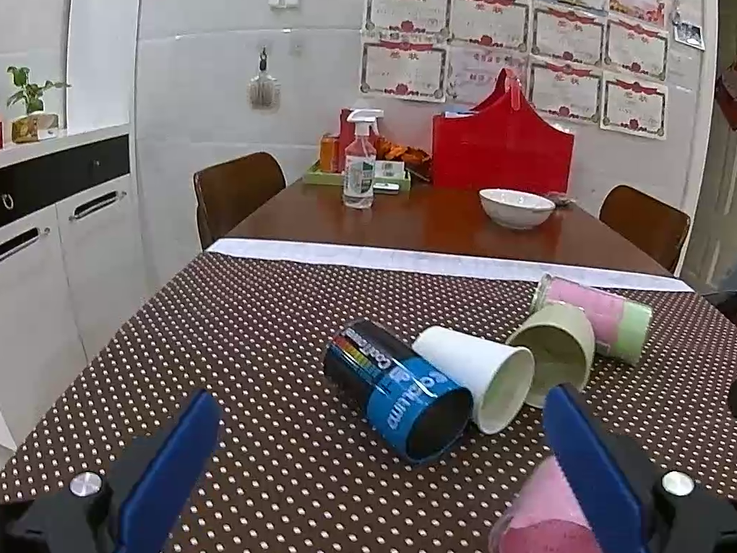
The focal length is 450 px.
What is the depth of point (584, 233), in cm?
92.9
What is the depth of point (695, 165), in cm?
135.9
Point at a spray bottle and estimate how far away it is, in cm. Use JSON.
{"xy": [359, 163], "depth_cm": 94.2}
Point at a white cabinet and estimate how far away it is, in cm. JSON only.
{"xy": [13, 236], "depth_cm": 88.4}
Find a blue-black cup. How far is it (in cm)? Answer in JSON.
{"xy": [400, 394], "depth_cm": 29.4}
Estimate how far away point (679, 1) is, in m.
1.126
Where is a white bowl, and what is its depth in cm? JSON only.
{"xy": [515, 208], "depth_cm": 87.6}
